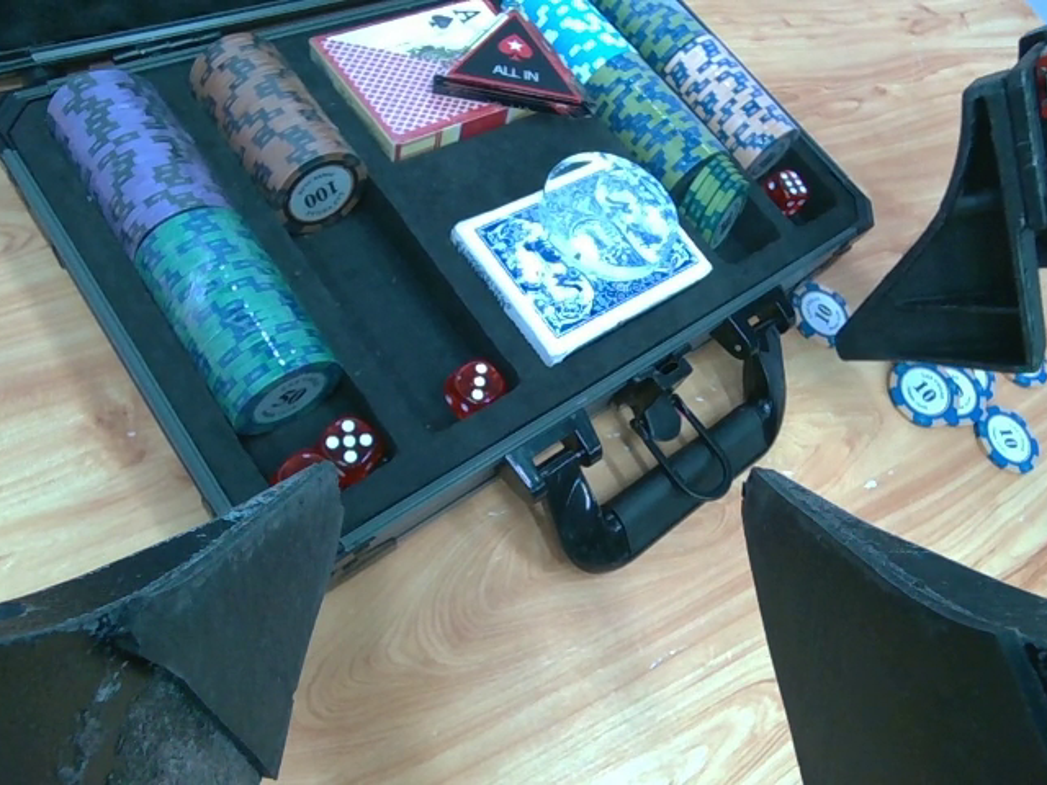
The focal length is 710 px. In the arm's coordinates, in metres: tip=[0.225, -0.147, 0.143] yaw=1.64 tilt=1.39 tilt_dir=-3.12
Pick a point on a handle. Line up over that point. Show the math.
Handle: pixel (609, 532)
Where the gripper would land: (451, 610)
Error right in the image ≈ 0.056 m
Error up in the image ≈ 0.029 m
Image right, in the arm's axes = (cos(yaw), sin(yaw)) = (cos(1.64), sin(1.64)) = (-0.069, 0.998)
Image up, in the arm's axes = (-sin(yaw), cos(yaw)) = (-0.998, -0.069)
Move = error right * image right + error up * image up = 0.056 * (-0.069, 0.998) + 0.029 * (-0.998, -0.069) = (-0.033, 0.054) m
Goal = tip + move = (0.225, -0.147) + (-0.033, 0.054) = (0.192, -0.093) m
Length of the move = sqrt((-0.033)^2 + 0.054^2) = 0.063 m
Lined up before moving (within 0.02 m)? 0.063 >= 0.02, so no
